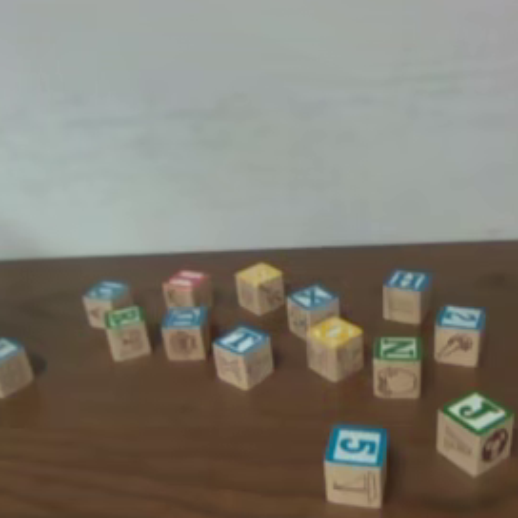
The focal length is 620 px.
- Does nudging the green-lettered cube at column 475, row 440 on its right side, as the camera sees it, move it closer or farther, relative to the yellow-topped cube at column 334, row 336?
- Closer.
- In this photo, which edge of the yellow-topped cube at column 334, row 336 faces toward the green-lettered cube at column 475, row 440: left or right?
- Right.
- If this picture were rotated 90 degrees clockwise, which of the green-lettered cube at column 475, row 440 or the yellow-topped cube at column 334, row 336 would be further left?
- The green-lettered cube.
